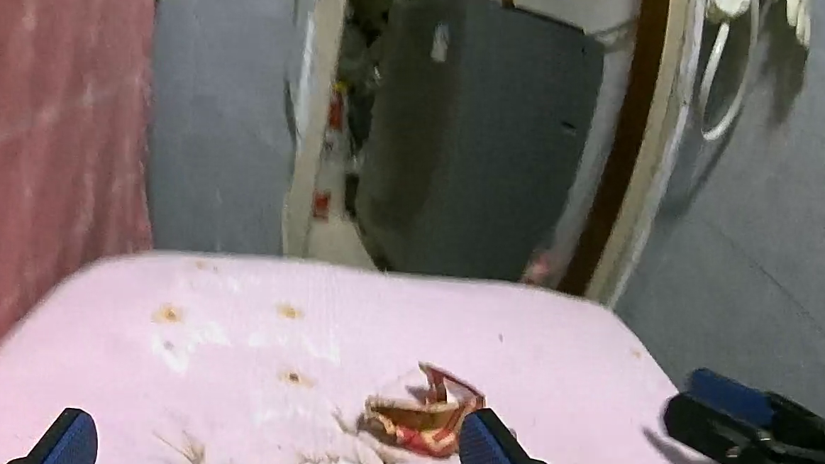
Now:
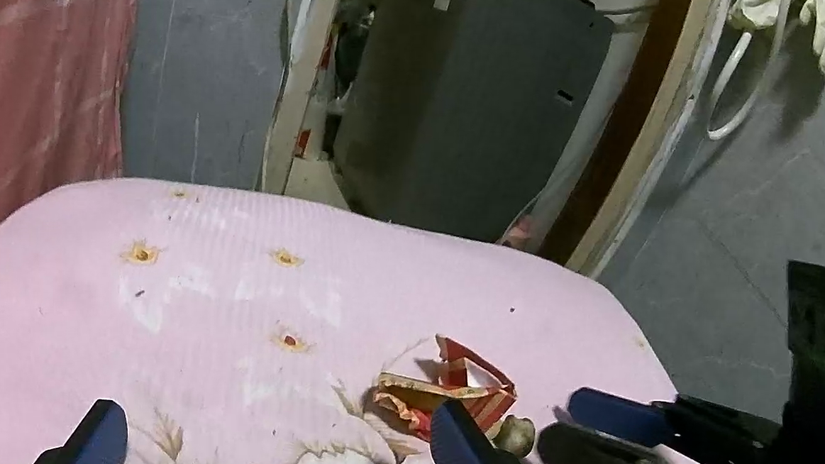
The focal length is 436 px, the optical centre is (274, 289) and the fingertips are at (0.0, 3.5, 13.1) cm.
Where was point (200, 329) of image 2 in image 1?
[219, 370]
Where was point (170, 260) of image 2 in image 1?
[192, 318]
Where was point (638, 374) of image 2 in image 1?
[635, 381]
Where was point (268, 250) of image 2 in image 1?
[276, 306]
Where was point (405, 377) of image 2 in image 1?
[387, 398]
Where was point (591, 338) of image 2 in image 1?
[585, 353]
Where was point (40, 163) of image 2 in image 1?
[79, 240]
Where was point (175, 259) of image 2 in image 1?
[197, 317]
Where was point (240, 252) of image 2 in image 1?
[251, 309]
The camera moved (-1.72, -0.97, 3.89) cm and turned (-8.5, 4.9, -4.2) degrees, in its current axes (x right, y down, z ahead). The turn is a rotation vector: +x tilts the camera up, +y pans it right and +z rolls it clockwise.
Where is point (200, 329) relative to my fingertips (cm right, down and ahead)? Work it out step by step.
Match in image 1: (219, 370)
Lens distortion: small
Corrected for the turn = (219, 370) rotated by (8.5, -4.9, 4.2) degrees = (178, 300)
Shift in y = 300 − 329 = -29 px
Pixels from centre = 300 − 289 = 11 px
Depth = (focal length × move down − pixels from centre × move ahead) / shift = (436 × (-0.97) − 11 × 3.89) / (-29) = (-422.92 − 42.79) / (-29) = -465.71 / (-29) = 16.1 cm
Right of the camera = (x − centre x) × depth / focal length = (200 − 274) × 16.1 / 436 = -2.7 cm
Down from the camera = (y − centre y) × depth / focal length = (329 − 289) × 16.1 / 436 = 1.5 cm
Offset = (right, down, depth) − fingertips = (-2.7, 1.5, 16.1) − (0.0, 3.5, 13.1) = (-2.7, -2.0, 3.0) cm
Would closing now pinch that exact spot? no
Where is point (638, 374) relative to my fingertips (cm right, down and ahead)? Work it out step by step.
Match in image 1: (635, 381)
Lens distortion: too large to triangulate
Depth by eye ≈ 21.1 cm
Right of the camera ≈ 24.4 cm
Down from the camera ≈ 5.7 cm
Offset = (right, down, depth) − fingertips = (24.4, 5.7, 21.1) − (0.0, 3.5, 13.1) = (24.4, 2.2, 8.0) cm
Would closing now pinch that exact spot? no
